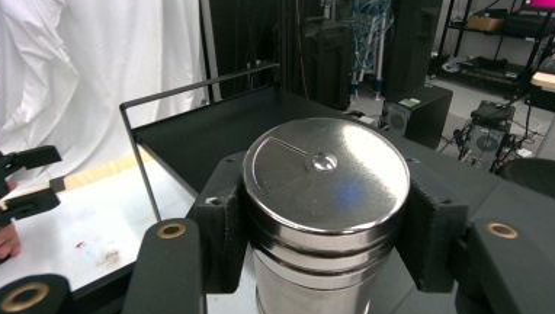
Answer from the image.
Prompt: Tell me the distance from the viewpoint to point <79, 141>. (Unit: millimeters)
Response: Looks like 1616mm.

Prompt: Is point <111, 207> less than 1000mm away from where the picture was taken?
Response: yes

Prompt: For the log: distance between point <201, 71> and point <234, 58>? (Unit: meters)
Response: I'd say 0.268m.

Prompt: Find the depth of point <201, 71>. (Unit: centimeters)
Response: Looks like 190.9cm.

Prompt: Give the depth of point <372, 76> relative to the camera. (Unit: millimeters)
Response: Roughly 2423mm.

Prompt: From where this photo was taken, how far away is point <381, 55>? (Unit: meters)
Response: Around 2.258m.

